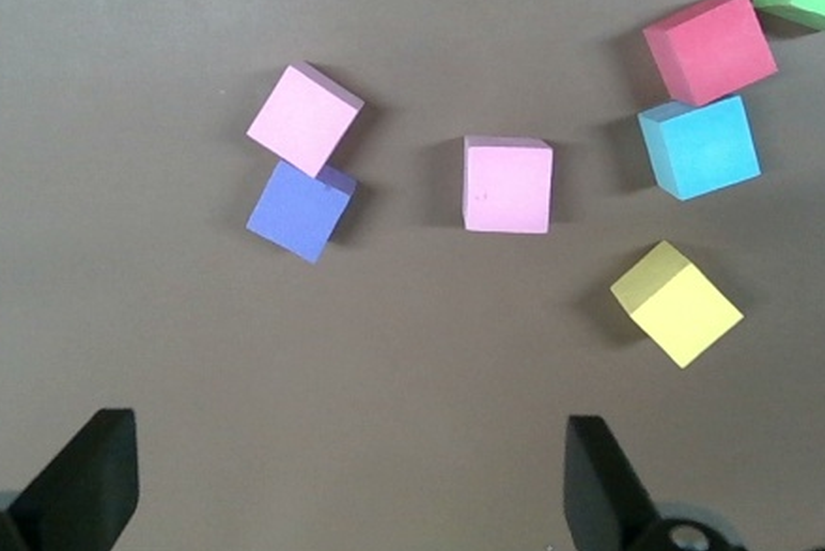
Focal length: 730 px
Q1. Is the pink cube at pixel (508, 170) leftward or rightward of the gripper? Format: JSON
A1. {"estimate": "right"}

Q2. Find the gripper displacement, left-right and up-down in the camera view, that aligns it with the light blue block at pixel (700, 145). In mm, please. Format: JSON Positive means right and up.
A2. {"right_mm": 225, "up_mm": 53}

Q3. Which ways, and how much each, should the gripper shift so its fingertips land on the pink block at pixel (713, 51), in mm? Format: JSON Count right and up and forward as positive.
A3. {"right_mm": 228, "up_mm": 119, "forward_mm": 353}

